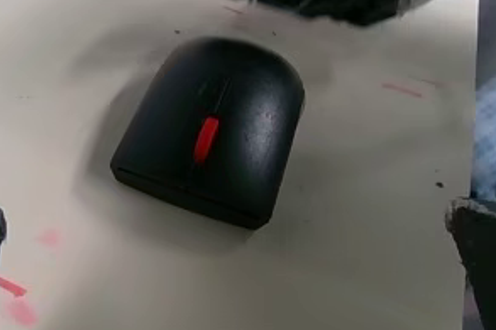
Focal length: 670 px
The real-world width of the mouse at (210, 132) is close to 6 centimeters.
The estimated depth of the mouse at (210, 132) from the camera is 23 centimeters.
